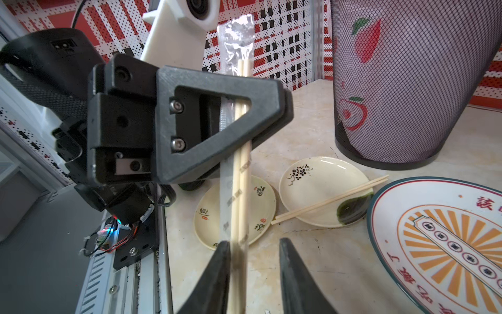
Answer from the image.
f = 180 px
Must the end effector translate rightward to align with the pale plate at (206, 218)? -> no
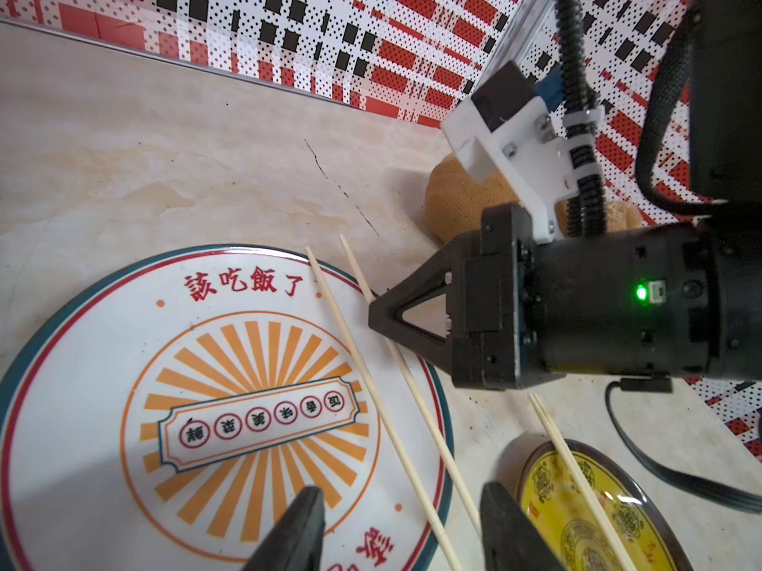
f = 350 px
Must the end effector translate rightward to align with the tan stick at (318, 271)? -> no
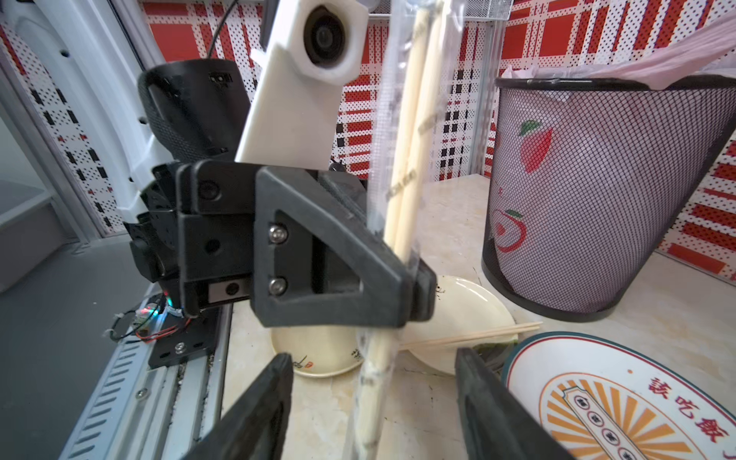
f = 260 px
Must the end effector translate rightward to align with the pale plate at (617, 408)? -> yes
